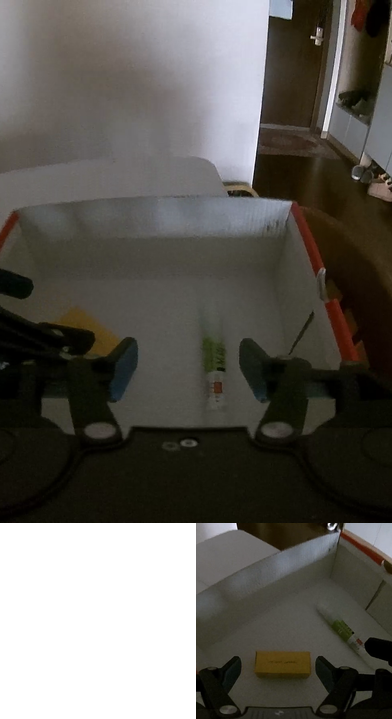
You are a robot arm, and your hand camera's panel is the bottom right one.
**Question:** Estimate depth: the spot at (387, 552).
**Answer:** It's roughly 59.6 inches from the lens.

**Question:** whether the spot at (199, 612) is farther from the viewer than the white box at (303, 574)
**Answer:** no

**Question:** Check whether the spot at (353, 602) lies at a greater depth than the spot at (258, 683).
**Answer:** yes

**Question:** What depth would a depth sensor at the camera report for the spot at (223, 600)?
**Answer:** I'd estimate 7.8 inches.

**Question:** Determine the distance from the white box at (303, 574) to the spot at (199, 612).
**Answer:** 6.8 inches

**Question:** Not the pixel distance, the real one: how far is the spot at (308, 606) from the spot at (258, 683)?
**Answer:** Around 6.0 inches, point to point.

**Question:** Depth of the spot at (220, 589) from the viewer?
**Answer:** Around 7.2 inches.

